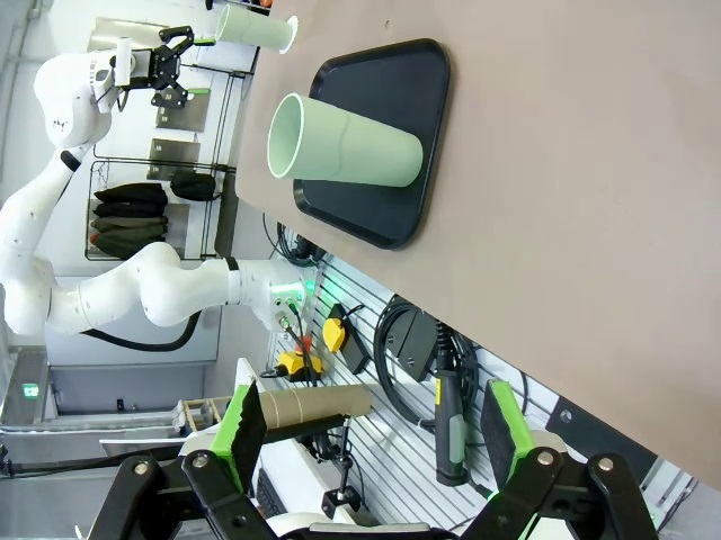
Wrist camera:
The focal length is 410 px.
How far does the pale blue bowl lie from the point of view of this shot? no pale blue bowl visible
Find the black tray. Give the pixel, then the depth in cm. (423,91), 45 cm
